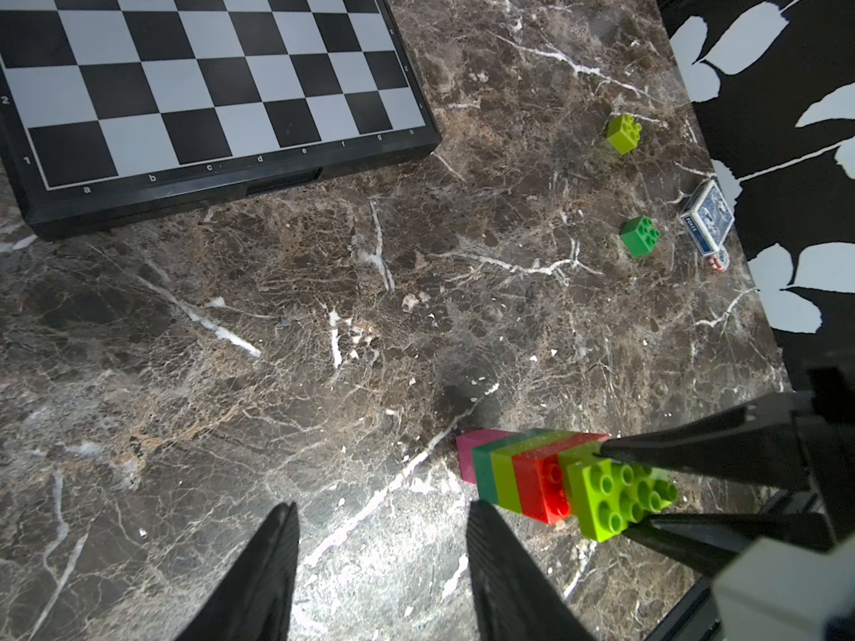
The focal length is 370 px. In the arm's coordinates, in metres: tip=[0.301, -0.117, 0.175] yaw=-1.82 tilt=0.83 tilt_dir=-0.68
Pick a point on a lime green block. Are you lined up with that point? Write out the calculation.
Lime green block: pixel (502, 455)
Where the gripper would land if lowered straight down: (271, 456)
Gap right in the image ≈ 0.129 m
Gap up in the image ≈ 0.000 m
Image right, in the arm's axes = (cos(yaw), sin(yaw)) = (cos(-1.82), sin(-1.82)) = (-0.247, -0.969)
Image up, in the arm's axes = (-sin(yaw), cos(yaw)) = (0.969, -0.247)
Move = gap right × image right + gap up × image up = 0.129 × (-0.247, -0.969) + 0.000 × (0.969, -0.247) = (-0.032, -0.125) m
Target = tip + move = (0.301, -0.117) + (-0.032, -0.125) = (0.269, -0.242) m
Distance to move = √((-0.032)² + (-0.125)²) = 0.129 m
Lined up (within 0.02 m)? 0.129 ≥ 0.02, so no
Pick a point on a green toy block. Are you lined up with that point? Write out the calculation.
Green toy block: pixel (612, 492)
Where the gripper would land if lowered straight down: (271, 456)
Gap right in the image ≈ 0.142 m
Gap up in the image ≈ -0.011 m
Image right, in the arm's axes = (cos(yaw), sin(yaw)) = (cos(-1.82), sin(-1.82)) = (-0.247, -0.969)
Image up, in the arm's axes = (-sin(yaw), cos(yaw)) = (0.969, -0.247)
Move = gap right × image right + gap up × image up = 0.142 × (-0.247, -0.969) + (-0.011) × (0.969, -0.247) = (-0.046, -0.135) m
Target = tip + move = (0.301, -0.117) + (-0.046, -0.135) = (0.255, -0.252) m
Distance to move = √((-0.046)² + (-0.135)²) = 0.143 m
Lined up (within 0.02 m)? 0.143 ≥ 0.02, so no
